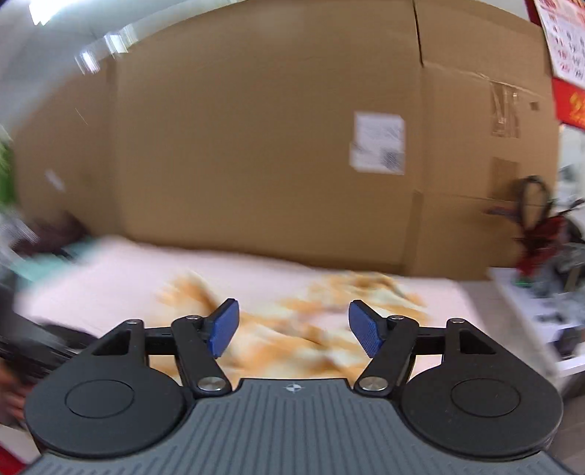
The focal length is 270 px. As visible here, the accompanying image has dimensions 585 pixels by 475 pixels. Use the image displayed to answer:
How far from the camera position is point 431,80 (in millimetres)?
325

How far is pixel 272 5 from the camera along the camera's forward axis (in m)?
0.34

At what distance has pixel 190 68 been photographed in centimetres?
39.8

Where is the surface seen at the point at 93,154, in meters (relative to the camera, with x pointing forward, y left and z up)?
(0.535, 0.492, 0.206)

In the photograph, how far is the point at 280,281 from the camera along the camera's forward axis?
47.7 centimetres

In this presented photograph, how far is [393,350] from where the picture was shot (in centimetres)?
7.0

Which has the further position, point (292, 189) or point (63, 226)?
point (63, 226)

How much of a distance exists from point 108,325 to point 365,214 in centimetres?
46.0

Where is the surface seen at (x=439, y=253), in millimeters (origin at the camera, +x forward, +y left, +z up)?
(420, -246, -26)

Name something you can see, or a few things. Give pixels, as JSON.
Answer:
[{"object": "garment", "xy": [329, 296]}]

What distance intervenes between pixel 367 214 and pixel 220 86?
319 millimetres

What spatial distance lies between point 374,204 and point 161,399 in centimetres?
40.6

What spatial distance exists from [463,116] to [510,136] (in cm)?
9.7

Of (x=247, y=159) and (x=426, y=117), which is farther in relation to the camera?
(x=247, y=159)

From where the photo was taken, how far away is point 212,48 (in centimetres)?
37.9

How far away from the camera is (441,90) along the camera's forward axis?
0.33 metres

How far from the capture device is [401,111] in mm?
353
